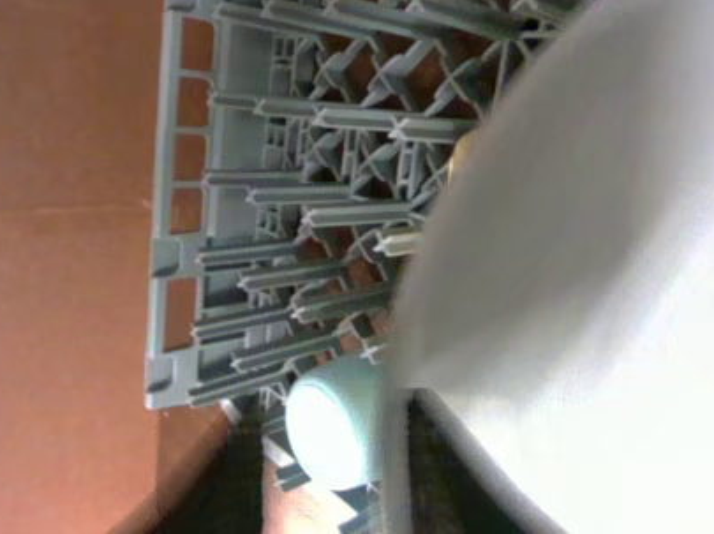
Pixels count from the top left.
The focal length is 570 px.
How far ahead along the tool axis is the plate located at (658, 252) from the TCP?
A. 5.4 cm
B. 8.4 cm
A. 5.4 cm
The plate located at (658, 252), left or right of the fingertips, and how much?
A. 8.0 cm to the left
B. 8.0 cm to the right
B. 8.0 cm to the right
